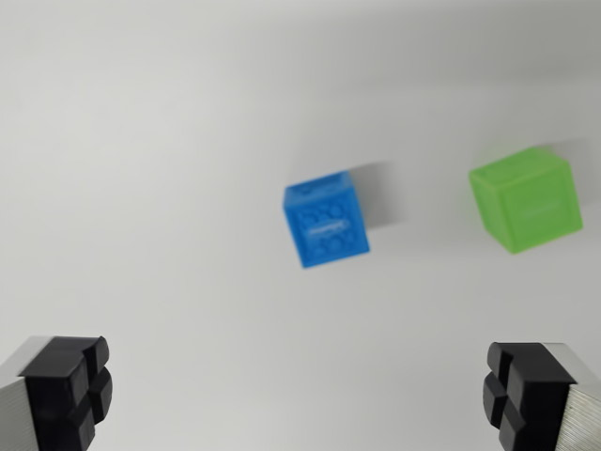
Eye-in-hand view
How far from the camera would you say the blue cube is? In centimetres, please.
~35.0 centimeters
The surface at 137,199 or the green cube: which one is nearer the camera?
The green cube
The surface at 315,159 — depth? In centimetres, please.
~38.5 centimeters
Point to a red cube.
Not in frame
